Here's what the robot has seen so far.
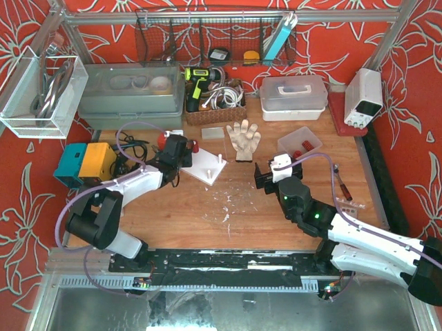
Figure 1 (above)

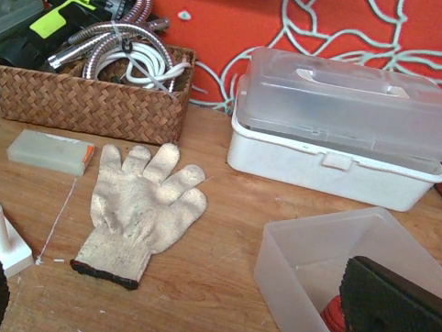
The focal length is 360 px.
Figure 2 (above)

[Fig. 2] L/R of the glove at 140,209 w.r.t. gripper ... left
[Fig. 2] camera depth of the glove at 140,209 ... 15.0 in
